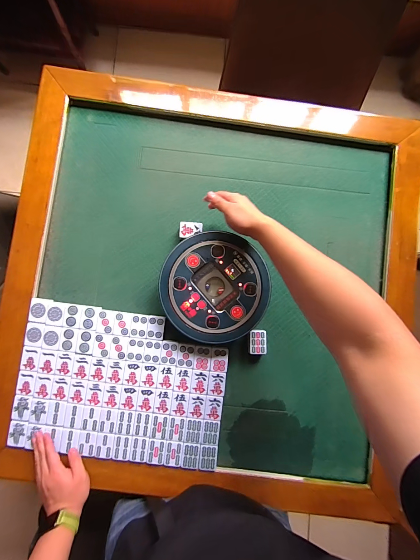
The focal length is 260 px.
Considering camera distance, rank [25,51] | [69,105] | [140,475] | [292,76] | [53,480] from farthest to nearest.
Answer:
[25,51] → [292,76] → [69,105] → [140,475] → [53,480]

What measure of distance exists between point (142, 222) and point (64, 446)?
0.51 meters

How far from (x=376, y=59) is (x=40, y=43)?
4.542 feet

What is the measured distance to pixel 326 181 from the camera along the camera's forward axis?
648 millimetres

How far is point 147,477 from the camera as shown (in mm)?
539

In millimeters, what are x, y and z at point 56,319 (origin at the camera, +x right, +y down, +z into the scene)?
(-334, 86, 546)

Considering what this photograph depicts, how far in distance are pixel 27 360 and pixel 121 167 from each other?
1.568 ft

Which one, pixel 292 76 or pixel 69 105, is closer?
pixel 69 105

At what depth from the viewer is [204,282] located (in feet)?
1.77

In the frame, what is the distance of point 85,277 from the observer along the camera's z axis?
0.59 metres

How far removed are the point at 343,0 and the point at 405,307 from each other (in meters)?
0.73

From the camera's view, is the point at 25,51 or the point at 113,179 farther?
the point at 25,51

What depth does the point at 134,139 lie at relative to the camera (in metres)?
0.61

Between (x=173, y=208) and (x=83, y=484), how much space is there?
0.59 meters

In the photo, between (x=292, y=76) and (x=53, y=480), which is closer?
(x=53, y=480)

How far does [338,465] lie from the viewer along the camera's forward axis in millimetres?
571

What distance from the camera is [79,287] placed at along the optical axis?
0.58 metres

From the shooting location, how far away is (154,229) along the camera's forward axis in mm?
601

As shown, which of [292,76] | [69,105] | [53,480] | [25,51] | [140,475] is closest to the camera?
[53,480]

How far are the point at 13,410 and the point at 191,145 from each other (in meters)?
0.71

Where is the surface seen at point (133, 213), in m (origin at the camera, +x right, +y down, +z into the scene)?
(-0.180, -0.153, 0.599)

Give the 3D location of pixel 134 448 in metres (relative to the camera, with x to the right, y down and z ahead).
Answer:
(-0.162, 0.358, 0.538)

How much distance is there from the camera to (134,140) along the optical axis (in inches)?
24.06
